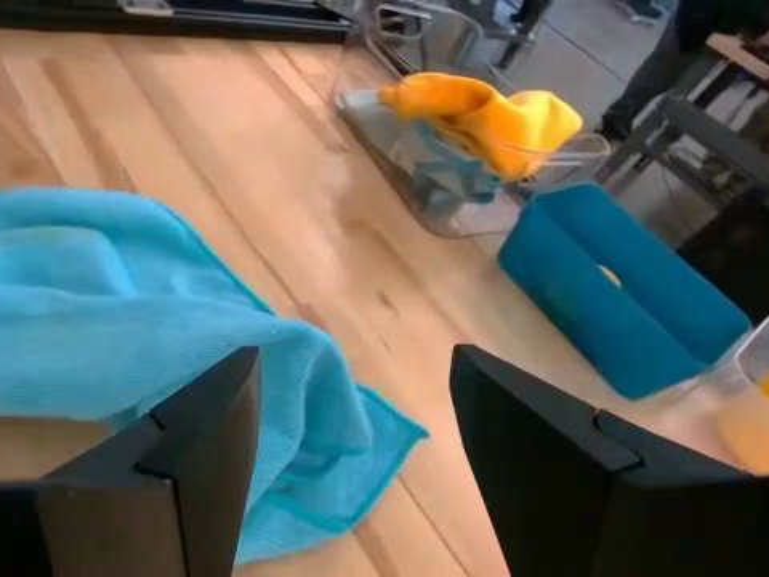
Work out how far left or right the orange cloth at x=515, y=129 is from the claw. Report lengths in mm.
Right by 151 mm.

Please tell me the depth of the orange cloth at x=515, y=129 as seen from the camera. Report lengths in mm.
430 mm.

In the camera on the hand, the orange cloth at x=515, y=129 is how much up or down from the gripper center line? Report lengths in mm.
Up by 25 mm.

